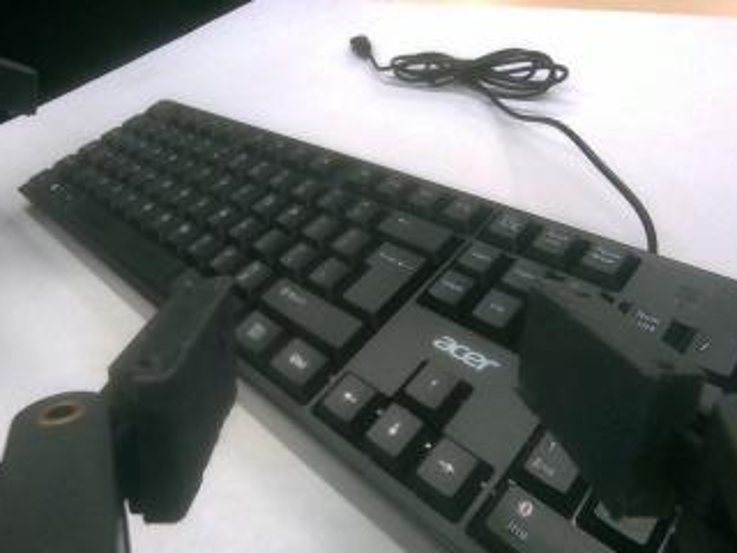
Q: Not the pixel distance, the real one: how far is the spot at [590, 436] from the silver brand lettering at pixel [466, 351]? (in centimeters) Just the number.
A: 9
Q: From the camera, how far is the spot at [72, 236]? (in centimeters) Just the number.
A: 27
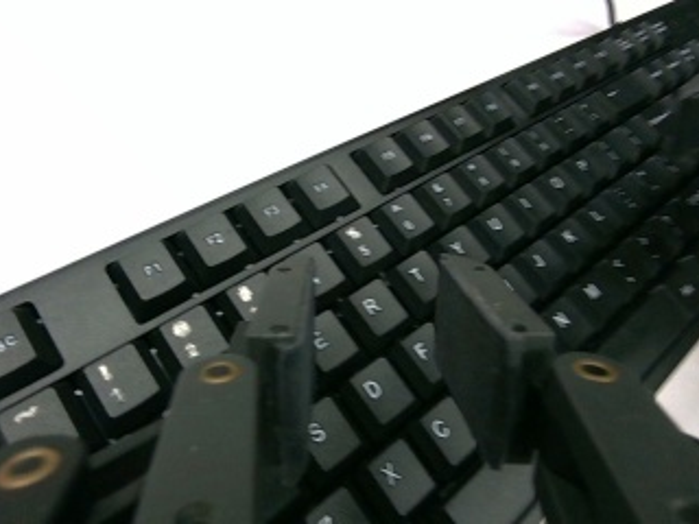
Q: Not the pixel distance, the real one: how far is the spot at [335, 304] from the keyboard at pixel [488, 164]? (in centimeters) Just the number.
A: 8
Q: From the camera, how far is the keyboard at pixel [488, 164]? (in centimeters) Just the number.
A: 17
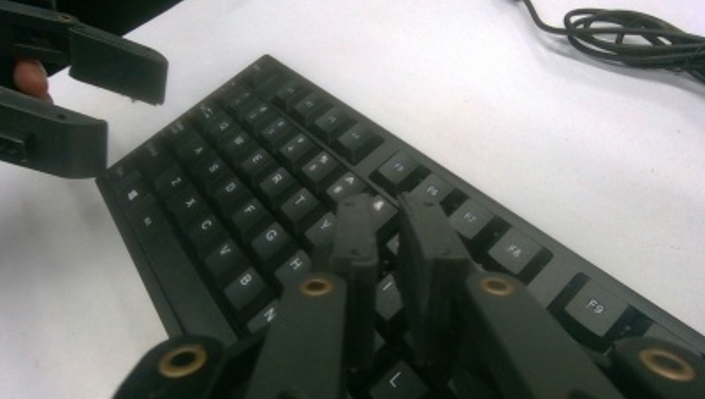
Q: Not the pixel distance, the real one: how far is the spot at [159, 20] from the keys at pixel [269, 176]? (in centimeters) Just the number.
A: 28
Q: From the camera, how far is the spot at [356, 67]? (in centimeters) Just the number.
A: 25
